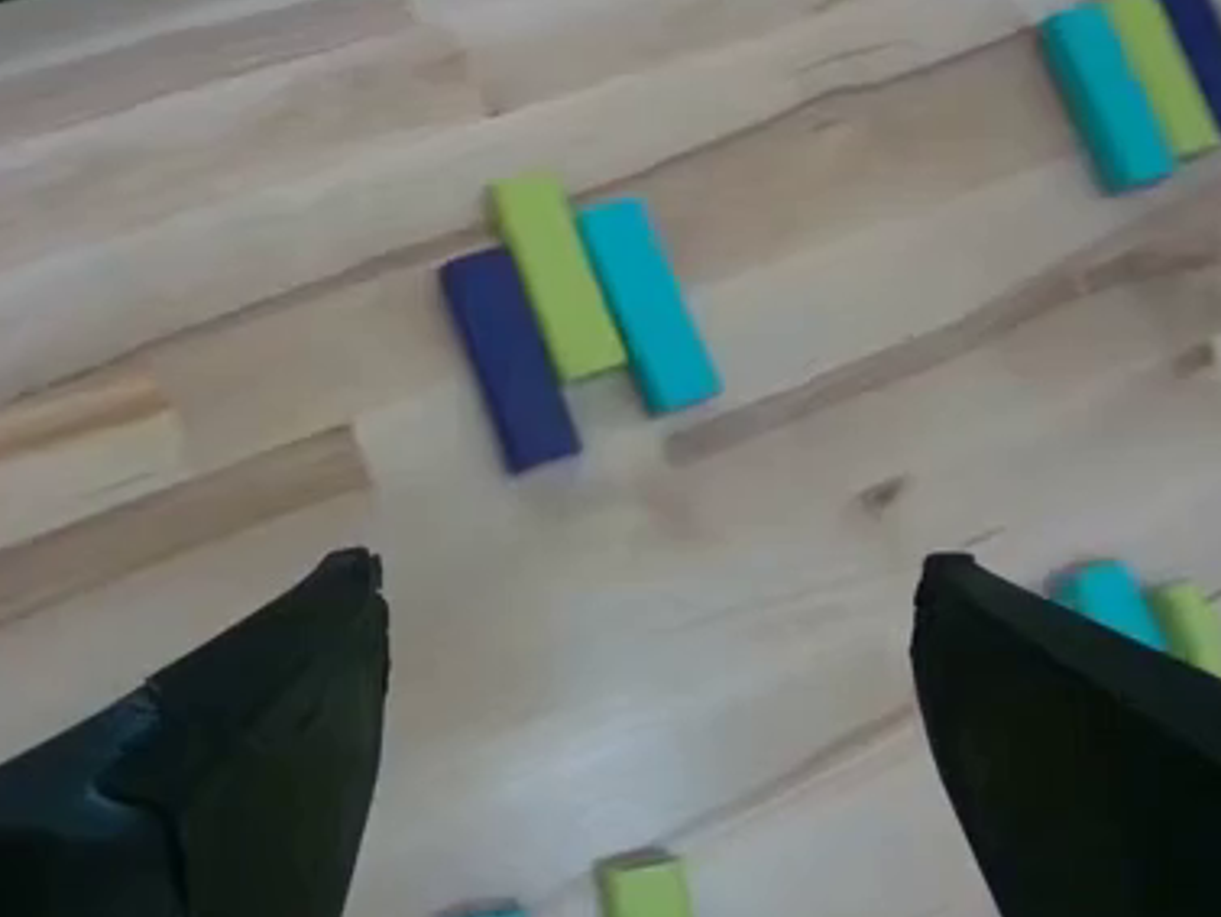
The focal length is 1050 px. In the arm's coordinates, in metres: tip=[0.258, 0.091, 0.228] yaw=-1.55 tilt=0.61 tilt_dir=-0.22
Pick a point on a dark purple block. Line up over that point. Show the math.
Dark purple block: at (480, 280)
Going straight down, the gripper lands at: (473, 652)
Gap right in the picture ≈ 0.000 m
Gap up in the picture ≈ 0.122 m
Picture right, in the arm's axes = (cos(yaw), sin(yaw)) = (cos(-1.55), sin(-1.55)) = (0.021, -1.000)
Picture up, in the arm's axes = (-sin(yaw), cos(yaw)) = (1.000, 0.021)
Move = gap right * picture right + gap up * picture up = 0.000 * (0.021, -1.000) + 0.122 * (1.000, 0.021) = (0.122, 0.003) m
Goal = tip + move = (0.258, 0.091) + (0.122, 0.003) = (0.380, 0.094) m
Length of the move = sqrt(0.122^2 + 0.003^2) = 0.122 m
Lined up before the move (within 0.02 m)? 0.122 >= 0.02, so no
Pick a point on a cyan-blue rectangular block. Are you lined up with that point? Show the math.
Cyan-blue rectangular block: at (626, 254)
Going straight down, the gripper lands at: (473, 652)
Gap right in the picture ≈ 0.050 m
Gap up in the picture ≈ 0.134 m
Picture right, in the arm's axes = (cos(yaw), sin(yaw)) = (cos(-1.55), sin(-1.55)) = (0.021, -1.000)
Picture up, in the arm's axes = (-sin(yaw), cos(yaw)) = (1.000, 0.021)
Move = gap right * picture right + gap up * picture up = 0.050 * (0.021, -1.000) + 0.134 * (1.000, 0.021) = (0.135, -0.047) m
Goal = tip + move = (0.258, 0.091) + (0.135, -0.047) = (0.393, 0.044) m
Length of the move = sqrt(0.135^2 + (-0.047)^2) = 0.143 m
Lined up (within 0.02 m)? 0.143 >= 0.02, so no
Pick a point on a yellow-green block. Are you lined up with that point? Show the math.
Yellow-green block: at (532, 212)
Going straight down, the gripper lands at: (473, 652)
Gap right in the picture ≈ 0.016 m
Gap up in the picture ≈ 0.148 m
Picture right, in the arm's axes = (cos(yaw), sin(yaw)) = (cos(-1.55), sin(-1.55)) = (0.021, -1.000)
Picture up, in the arm's axes = (-sin(yaw), cos(yaw)) = (1.000, 0.021)
Move = gap right * picture right + gap up * picture up = 0.016 * (0.021, -1.000) + 0.148 * (1.000, 0.021) = (0.148, -0.013) m
Goal = tip + move = (0.258, 0.091) + (0.148, -0.013) = (0.406, 0.078) m
Length of the move = sqrt(0.148^2 + (-0.013)^2) = 0.149 m
Lined up (within 0.02 m)? 0.149 >= 0.02, so no
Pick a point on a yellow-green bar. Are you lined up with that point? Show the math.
Yellow-green bar: at (1193, 626)
Going straight down, the gripper lands at: (473, 652)
Gap right in the picture ≈ 0.242 m
Gap up in the picture ≈ 0.007 m
Picture right, in the arm's axes = (cos(yaw), sin(yaw)) = (cos(-1.55), sin(-1.55)) = (0.021, -1.000)
Picture up, in the arm's axes = (-sin(yaw), cos(yaw)) = (1.000, 0.021)
Move = gap right * picture right + gap up * picture up = 0.242 * (0.021, -1.000) + 0.007 * (1.000, 0.021) = (0.012, -0.242) m
Goal = tip + move = (0.258, 0.091) + (0.012, -0.242) = (0.270, -0.151) m
Length of the move = sqrt(0.012^2 + (-0.242)^2) = 0.242 m
Lined up (within 0.02 m)? 0.242 >= 0.02, so no
